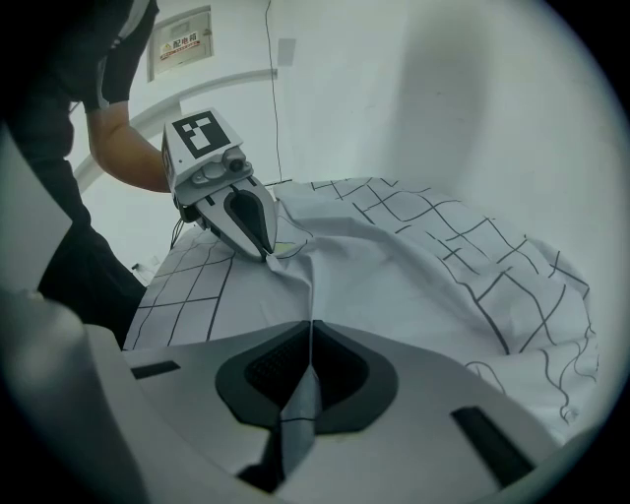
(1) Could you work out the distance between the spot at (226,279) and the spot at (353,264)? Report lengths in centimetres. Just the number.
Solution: 15.8
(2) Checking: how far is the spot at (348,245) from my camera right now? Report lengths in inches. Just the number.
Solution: 6.7
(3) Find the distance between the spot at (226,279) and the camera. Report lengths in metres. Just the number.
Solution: 0.174
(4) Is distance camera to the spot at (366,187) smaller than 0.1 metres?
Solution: no
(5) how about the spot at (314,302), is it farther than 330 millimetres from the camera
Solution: no
